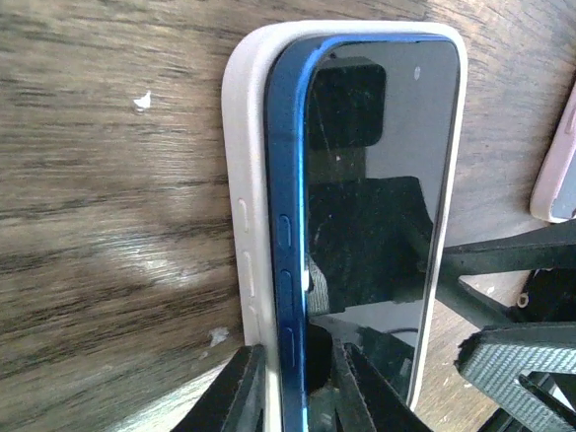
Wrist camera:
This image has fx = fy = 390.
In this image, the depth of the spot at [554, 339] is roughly 9.7 cm.
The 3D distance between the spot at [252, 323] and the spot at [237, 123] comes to 4.7 cm.
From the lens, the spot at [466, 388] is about 25.6 cm away.
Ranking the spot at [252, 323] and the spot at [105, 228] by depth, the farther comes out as the spot at [252, 323].
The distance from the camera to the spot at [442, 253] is 14.1 cm.
